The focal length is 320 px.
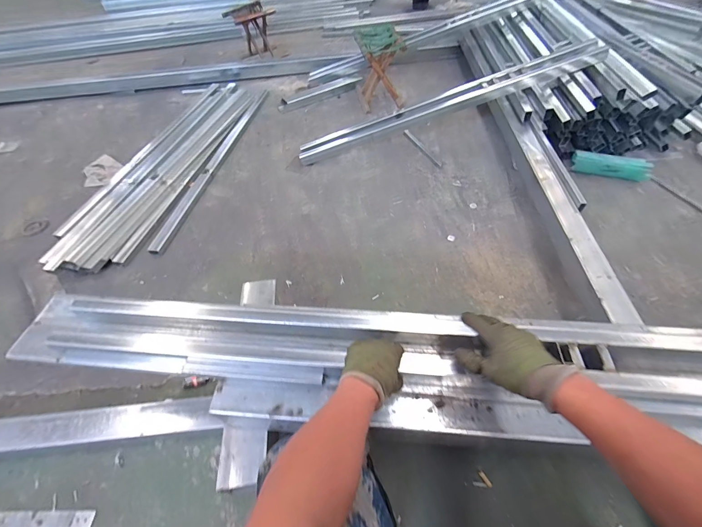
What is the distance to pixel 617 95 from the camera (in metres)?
1.189

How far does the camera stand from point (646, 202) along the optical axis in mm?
1224

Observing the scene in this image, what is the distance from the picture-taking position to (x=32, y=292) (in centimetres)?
114.1

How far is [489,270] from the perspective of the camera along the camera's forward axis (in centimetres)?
110.5

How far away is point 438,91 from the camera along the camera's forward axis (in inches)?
77.03

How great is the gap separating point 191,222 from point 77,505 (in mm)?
919

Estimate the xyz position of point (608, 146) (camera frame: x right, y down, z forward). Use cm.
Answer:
(106.8, -48.3, 133.0)

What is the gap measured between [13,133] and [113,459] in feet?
6.295

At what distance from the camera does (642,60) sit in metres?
1.349

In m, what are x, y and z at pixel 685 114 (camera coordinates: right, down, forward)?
(1.346, -0.599, 1.287)

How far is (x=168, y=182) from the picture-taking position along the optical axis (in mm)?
1400

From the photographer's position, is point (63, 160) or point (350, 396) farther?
point (63, 160)

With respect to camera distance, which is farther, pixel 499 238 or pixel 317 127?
pixel 317 127

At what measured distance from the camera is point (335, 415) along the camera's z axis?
393 mm

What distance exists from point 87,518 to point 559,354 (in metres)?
1.086

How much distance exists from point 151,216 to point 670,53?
2.419 metres

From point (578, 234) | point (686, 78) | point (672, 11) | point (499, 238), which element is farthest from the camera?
point (672, 11)

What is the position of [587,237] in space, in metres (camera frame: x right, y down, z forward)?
(0.709, -0.078, 0.958)

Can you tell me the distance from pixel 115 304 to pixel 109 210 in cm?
86.0

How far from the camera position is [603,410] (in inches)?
13.54

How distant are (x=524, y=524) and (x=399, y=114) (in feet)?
4.700

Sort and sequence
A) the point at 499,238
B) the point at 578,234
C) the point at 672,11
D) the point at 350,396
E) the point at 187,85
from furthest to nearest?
the point at 187,85, the point at 672,11, the point at 499,238, the point at 578,234, the point at 350,396
